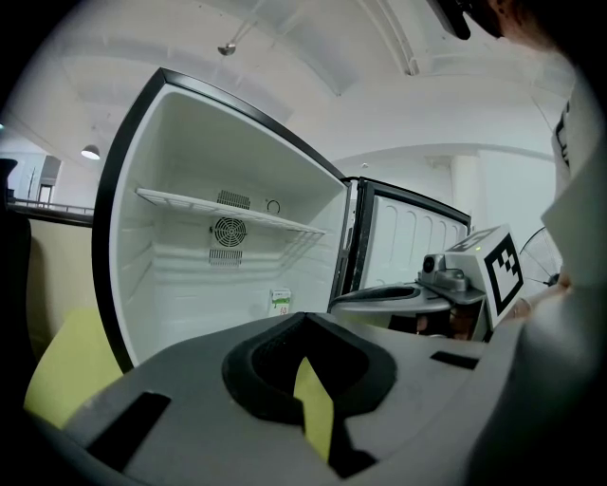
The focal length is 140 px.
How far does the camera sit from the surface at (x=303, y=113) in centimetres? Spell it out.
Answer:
Two hundred nineteen centimetres
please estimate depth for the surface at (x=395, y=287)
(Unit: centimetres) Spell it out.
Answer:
Fifteen centimetres
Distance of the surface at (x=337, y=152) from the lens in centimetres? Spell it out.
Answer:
One hundred eighty centimetres
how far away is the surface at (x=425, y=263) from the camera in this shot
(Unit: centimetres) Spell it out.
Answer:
Thirteen centimetres
